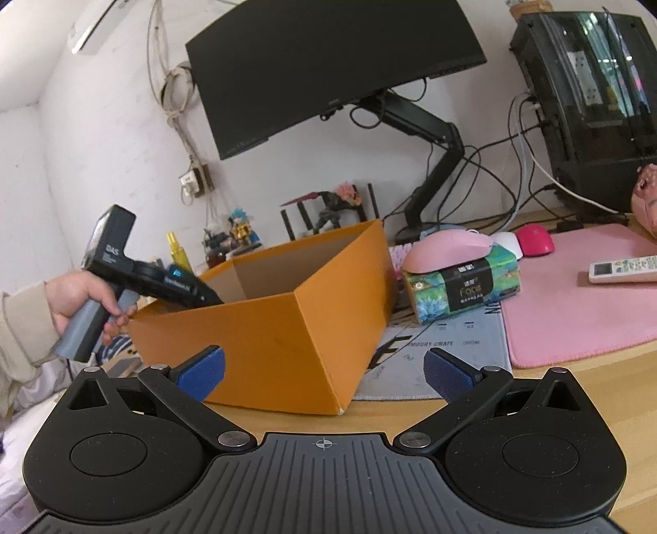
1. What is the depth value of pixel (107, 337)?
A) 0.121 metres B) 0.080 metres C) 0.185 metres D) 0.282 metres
D
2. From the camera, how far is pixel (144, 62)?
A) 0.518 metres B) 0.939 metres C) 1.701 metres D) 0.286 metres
B
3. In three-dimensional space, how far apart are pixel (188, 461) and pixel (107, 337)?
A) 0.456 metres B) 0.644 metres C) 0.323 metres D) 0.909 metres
C
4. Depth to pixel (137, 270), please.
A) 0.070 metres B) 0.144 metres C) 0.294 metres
C
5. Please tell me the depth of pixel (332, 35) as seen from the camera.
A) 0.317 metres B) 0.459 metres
B
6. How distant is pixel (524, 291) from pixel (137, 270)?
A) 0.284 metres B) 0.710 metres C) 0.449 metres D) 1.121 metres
C
